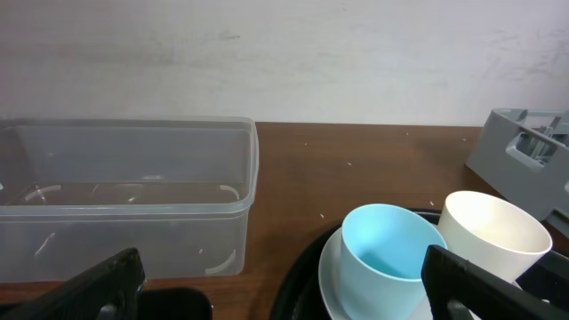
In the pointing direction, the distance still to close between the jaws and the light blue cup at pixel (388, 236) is 128 millimeters.
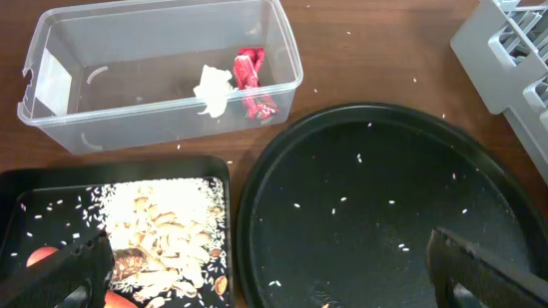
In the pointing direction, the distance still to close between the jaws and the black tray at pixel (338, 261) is 192 millimeters.
